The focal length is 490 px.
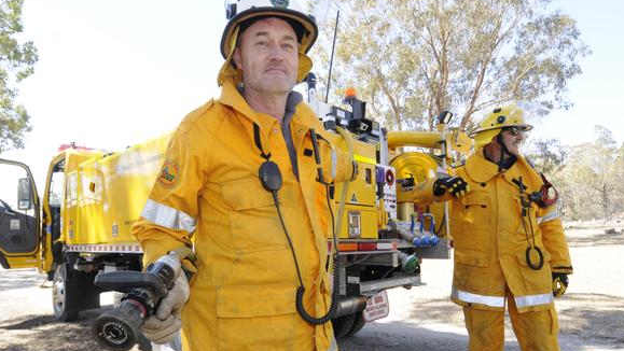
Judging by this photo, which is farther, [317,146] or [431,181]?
[431,181]

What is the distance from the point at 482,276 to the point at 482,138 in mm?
1063

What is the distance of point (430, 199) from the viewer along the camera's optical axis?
396 cm

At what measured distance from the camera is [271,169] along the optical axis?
1.74m

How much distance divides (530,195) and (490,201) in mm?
310

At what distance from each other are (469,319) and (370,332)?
3082mm

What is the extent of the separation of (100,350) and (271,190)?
4.50m

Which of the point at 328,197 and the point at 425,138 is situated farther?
the point at 425,138

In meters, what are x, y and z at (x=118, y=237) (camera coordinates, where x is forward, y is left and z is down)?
(5.11, 2.02, 0.64)

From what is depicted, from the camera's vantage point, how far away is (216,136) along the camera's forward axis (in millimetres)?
1746

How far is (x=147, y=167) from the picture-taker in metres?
4.60

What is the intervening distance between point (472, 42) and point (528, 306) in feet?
61.1

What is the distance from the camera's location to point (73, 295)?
22.1 ft

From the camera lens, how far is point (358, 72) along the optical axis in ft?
71.5

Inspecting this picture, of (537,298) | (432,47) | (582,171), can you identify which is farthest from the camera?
(582,171)

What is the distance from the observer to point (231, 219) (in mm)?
1700

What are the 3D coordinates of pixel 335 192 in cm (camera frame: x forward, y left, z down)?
(400, -19, 14)

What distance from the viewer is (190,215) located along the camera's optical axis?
1687mm

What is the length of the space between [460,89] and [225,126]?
2036 centimetres

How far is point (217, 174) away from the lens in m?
1.73

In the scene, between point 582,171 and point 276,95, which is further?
point 582,171

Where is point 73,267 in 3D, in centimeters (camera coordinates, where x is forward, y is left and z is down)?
(654, 317, 123)

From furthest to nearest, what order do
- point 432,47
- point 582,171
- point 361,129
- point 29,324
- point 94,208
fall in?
1. point 582,171
2. point 432,47
3. point 29,324
4. point 94,208
5. point 361,129
